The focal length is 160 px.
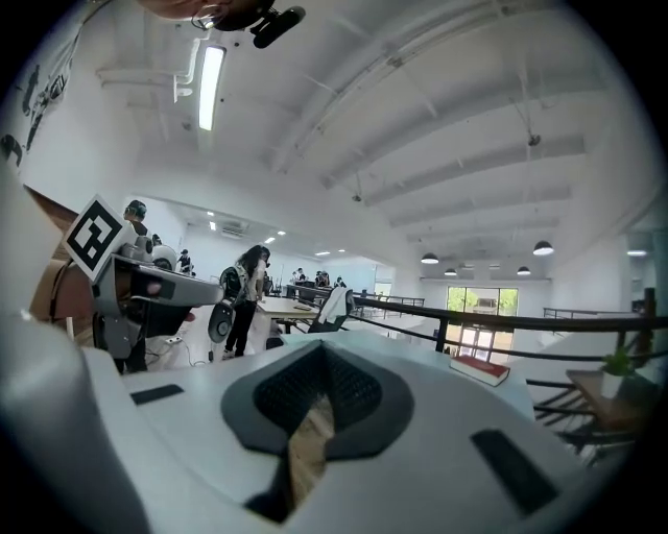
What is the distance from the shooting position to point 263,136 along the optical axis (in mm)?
2277

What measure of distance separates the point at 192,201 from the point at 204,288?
3.402 m

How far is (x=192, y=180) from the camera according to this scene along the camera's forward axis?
88.44 inches

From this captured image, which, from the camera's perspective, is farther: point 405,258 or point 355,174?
point 405,258

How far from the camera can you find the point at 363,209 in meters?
4.582

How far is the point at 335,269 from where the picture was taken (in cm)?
617.4

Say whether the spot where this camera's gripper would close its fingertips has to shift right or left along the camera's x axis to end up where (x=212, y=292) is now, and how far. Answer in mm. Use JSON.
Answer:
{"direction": "left", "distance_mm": 120}

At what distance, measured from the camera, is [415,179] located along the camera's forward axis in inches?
128.69

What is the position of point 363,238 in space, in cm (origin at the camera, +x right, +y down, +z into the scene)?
(112.3, -81.7, 466.8)

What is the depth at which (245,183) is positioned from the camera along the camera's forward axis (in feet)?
9.226

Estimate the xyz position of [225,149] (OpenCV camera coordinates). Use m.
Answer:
(-2.086, -2.397, 2.486)

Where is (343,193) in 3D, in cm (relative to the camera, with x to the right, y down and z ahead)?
(47.9, -200.8, 415.6)

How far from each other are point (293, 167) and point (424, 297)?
680.8 centimetres

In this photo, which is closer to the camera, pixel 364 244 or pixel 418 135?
pixel 418 135

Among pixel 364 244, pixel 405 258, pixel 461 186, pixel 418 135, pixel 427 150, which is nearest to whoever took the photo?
pixel 418 135

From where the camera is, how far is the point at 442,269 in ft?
19.407

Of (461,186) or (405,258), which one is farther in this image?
(405,258)

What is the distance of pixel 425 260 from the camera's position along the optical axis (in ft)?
13.957

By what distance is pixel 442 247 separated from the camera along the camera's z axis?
18.682ft

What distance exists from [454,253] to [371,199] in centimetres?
436.9

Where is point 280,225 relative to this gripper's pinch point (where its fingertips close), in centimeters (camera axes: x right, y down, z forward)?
(-98.8, -89.6, 313.1)

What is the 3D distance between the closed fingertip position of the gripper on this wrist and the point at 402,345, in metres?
1.132

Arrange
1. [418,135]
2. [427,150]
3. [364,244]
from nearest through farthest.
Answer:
1. [418,135]
2. [427,150]
3. [364,244]

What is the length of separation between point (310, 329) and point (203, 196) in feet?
9.945

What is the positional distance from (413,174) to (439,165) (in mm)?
636

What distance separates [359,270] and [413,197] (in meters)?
3.343

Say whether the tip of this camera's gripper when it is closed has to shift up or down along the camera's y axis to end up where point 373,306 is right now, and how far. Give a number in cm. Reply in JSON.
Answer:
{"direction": "down", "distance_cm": 37.8}
